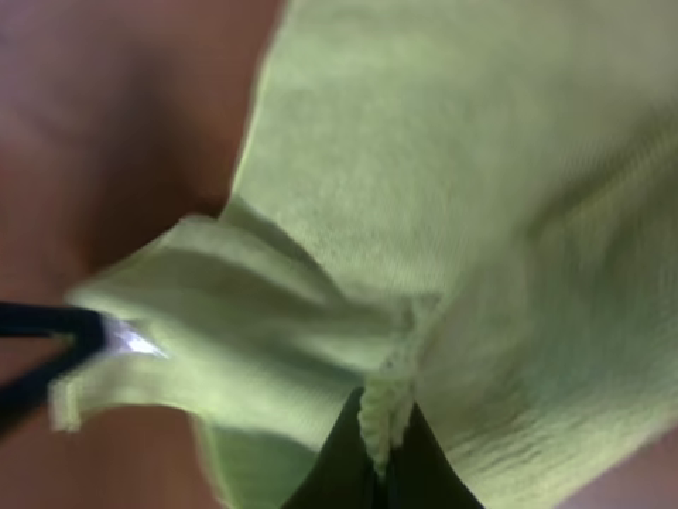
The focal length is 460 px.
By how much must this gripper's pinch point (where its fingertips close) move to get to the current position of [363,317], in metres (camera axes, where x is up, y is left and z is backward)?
(0.008, -0.004, -0.101)

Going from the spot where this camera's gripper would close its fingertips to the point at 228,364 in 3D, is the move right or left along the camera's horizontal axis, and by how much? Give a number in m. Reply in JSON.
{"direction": "left", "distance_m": 0.052}

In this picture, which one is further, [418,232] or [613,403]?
[418,232]

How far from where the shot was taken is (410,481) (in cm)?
6.1

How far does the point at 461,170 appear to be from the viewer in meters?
0.187

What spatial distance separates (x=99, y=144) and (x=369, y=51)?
0.214 m

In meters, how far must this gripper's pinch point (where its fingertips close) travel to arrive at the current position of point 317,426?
0.084

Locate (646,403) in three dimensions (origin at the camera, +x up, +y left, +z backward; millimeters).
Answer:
(-49, -101, -142)

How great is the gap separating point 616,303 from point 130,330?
0.618 ft

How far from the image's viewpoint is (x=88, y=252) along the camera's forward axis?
0.321 metres

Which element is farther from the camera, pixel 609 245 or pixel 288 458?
pixel 288 458

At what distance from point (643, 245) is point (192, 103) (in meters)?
0.254

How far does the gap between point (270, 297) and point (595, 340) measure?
134mm

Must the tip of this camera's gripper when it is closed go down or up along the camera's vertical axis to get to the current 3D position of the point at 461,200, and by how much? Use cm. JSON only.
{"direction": "up", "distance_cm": 5.7}

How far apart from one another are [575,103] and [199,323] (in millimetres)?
175

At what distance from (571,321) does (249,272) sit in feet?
0.467

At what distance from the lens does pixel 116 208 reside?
31.1cm

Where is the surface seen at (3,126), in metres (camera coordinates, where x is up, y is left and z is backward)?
(0.107, 0.278, -0.401)

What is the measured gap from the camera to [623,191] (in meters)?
0.153

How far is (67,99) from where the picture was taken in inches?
14.11

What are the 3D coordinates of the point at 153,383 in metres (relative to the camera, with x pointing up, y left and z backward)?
(-0.056, 0.079, -0.203)

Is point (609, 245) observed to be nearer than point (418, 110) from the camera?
Yes

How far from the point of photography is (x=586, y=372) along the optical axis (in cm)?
15.0

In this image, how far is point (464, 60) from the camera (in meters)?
0.190

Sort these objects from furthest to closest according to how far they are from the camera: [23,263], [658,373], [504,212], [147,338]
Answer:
[23,263], [147,338], [504,212], [658,373]

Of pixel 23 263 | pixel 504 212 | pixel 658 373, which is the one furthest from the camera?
pixel 23 263

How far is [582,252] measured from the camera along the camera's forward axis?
6.20 inches
